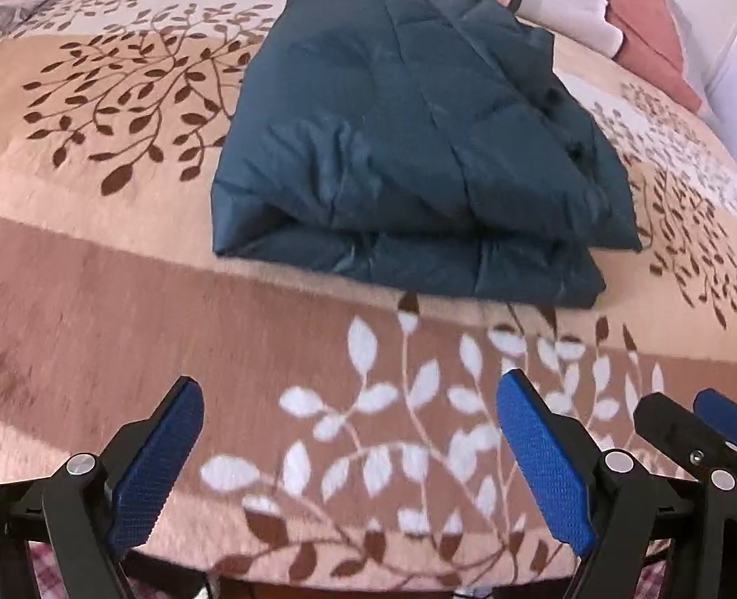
Q1. Give me the range from the camera to the point at column 577, row 330.
(a) 145 mm
(b) 295 mm
(c) 71 mm
A1. (b)

Q2. Give me the range from the camera to the point at column 324, row 62.
(a) 230 mm
(b) 118 mm
A2. (a)

Q3. Give me the range from the camera to the point at column 130, row 36.
(a) 82 mm
(b) 38 mm
(c) 382 mm
(d) 177 mm
A3. (c)

Q4. Give me the range from the camera to the point at column 24, row 360.
(a) 183 mm
(b) 112 mm
(c) 484 mm
(d) 297 mm
A4. (a)

